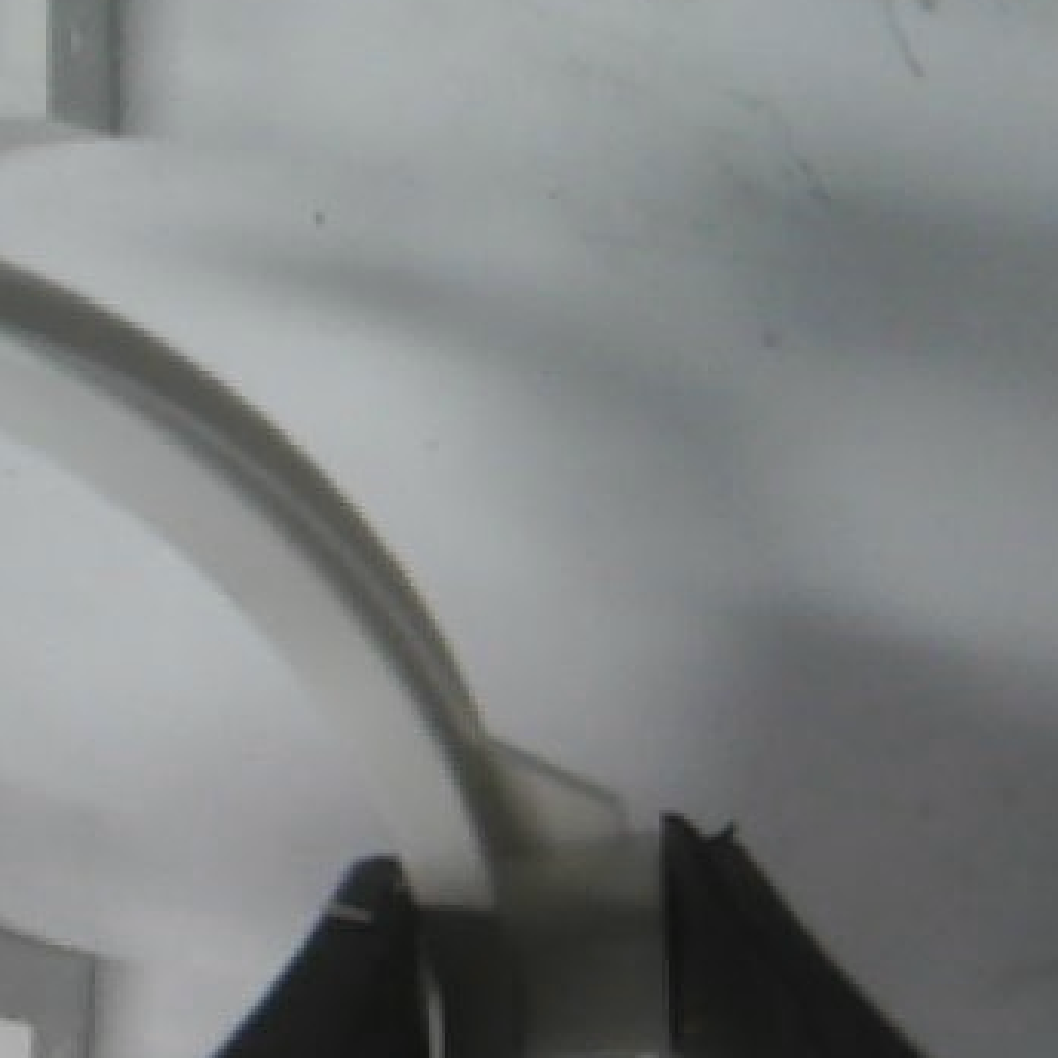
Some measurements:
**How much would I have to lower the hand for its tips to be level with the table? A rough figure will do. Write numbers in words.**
Eight centimetres.

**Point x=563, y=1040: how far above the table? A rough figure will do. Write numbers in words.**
Nine centimetres.

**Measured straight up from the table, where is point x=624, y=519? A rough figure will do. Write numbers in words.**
Zero centimetres.

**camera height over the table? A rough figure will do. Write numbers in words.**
Nineteen centimetres.

